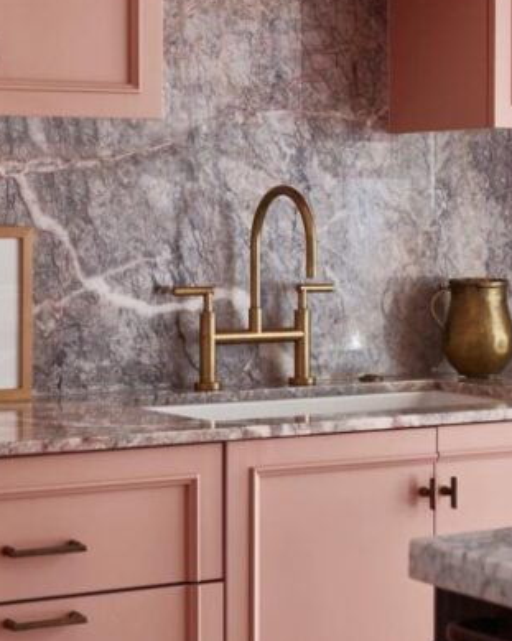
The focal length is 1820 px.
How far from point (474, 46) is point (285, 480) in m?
1.03

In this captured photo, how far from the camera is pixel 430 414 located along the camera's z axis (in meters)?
3.10

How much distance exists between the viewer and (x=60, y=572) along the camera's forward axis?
279 centimetres

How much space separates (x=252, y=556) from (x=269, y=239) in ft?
2.87

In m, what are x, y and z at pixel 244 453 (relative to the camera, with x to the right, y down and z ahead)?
(-0.02, 0.21, 2.92)

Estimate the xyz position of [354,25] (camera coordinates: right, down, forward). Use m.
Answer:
(0.20, -0.61, 3.72)

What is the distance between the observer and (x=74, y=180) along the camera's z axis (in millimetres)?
3441

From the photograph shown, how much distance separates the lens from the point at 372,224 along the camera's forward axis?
12.4 feet

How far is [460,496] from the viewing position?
3.14m

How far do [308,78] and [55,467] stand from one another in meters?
1.22

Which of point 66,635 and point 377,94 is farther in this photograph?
point 377,94

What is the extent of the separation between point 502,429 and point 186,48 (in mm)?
979

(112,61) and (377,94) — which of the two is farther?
(377,94)

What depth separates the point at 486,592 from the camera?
188 centimetres

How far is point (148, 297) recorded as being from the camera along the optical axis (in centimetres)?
352

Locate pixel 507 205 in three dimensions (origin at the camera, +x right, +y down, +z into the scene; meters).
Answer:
(0.55, -0.25, 3.93)

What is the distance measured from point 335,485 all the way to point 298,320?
629 mm

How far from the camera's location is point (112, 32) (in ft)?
10.2

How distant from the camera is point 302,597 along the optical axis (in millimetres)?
3009

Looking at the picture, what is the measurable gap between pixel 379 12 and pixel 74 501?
1426 mm

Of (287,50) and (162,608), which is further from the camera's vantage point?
(287,50)
